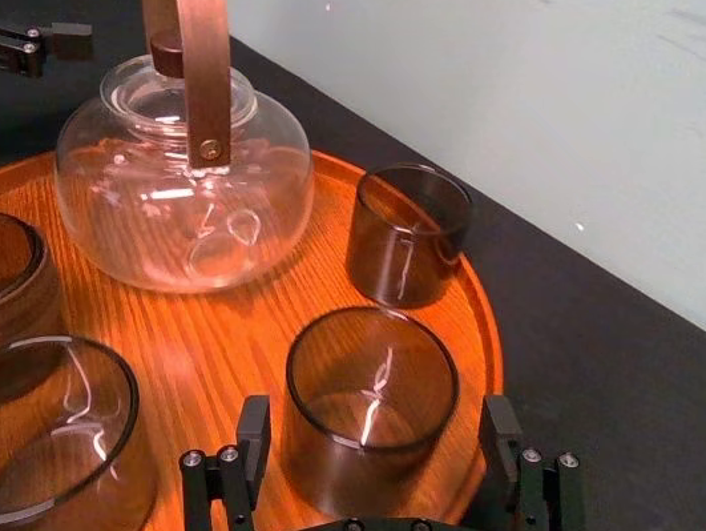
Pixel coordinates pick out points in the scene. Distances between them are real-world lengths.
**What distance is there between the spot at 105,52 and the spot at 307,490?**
around 49.9 centimetres

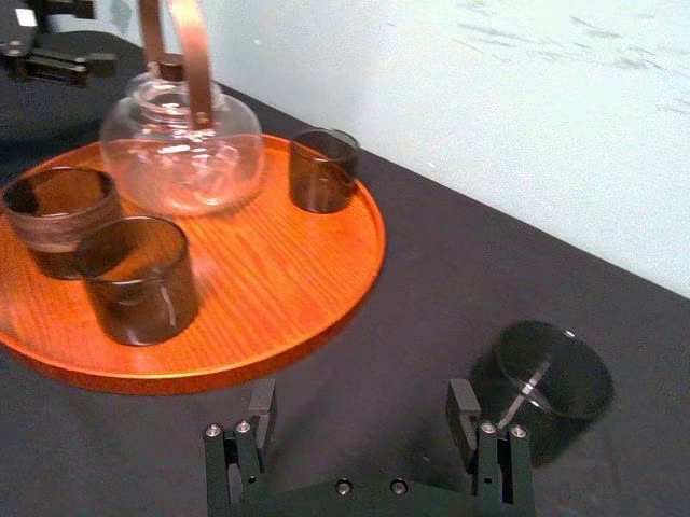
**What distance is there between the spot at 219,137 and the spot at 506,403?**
around 29.2 centimetres

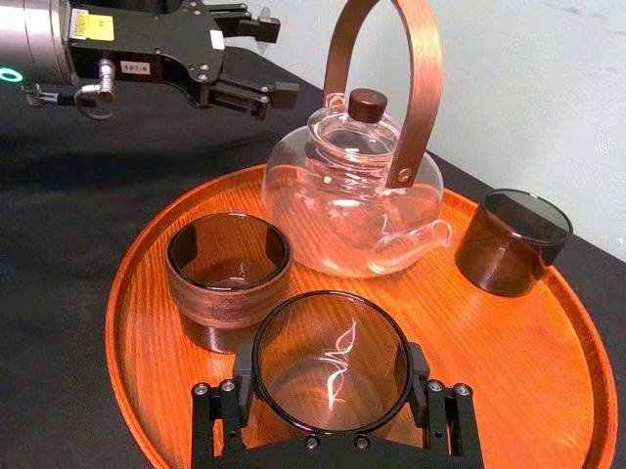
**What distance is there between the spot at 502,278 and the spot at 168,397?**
around 24.3 centimetres

